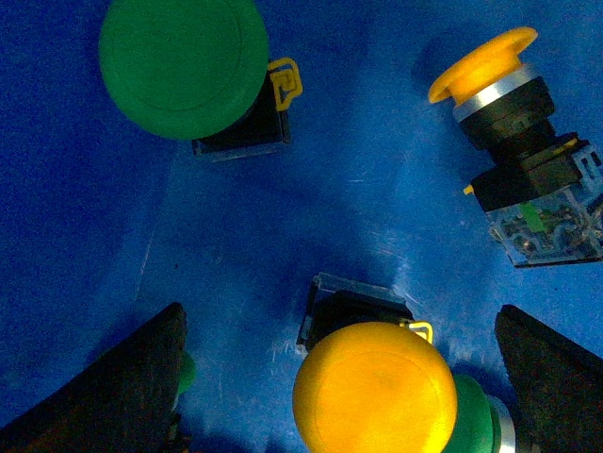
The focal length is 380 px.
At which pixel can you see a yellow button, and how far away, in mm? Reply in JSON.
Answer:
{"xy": [374, 395], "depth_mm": 82}

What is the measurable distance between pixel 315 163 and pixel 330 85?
0.107 ft

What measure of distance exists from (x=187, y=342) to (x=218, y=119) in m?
0.104

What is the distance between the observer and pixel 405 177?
0.154 m

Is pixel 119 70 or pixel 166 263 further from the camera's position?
pixel 166 263

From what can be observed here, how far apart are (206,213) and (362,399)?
99 millimetres

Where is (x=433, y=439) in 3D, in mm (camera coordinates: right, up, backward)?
(28, -44, -80)

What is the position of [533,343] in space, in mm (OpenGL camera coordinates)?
(52, -25, -83)

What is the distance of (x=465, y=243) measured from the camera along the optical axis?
6.09 inches

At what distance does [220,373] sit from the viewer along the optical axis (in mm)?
156

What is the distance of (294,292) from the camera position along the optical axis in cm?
15.5

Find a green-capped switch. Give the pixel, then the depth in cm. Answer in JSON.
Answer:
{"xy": [184, 66], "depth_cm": 8.6}

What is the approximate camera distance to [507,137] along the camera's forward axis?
12.0 cm

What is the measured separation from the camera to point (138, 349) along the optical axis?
0.254 feet

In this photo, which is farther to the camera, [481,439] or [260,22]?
[481,439]

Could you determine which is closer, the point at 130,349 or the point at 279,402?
the point at 130,349

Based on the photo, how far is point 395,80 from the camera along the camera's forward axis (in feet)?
0.502

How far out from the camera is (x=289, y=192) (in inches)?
6.07

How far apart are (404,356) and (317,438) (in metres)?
0.026
